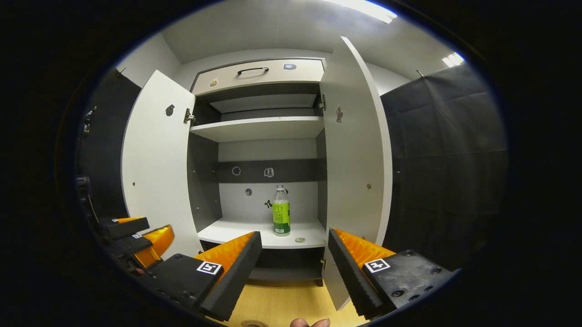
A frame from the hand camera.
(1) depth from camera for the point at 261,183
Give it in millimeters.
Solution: Depth: 732 millimeters.
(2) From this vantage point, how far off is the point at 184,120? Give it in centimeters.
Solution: Roughly 36.4 centimeters from the viewpoint.
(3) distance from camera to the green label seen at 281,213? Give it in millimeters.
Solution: About 512 millimeters from the camera.
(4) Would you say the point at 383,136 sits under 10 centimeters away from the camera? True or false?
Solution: false
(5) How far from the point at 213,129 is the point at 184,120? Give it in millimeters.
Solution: Looks like 115 millimeters.
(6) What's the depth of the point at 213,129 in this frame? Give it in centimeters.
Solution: Roughly 44.8 centimeters.
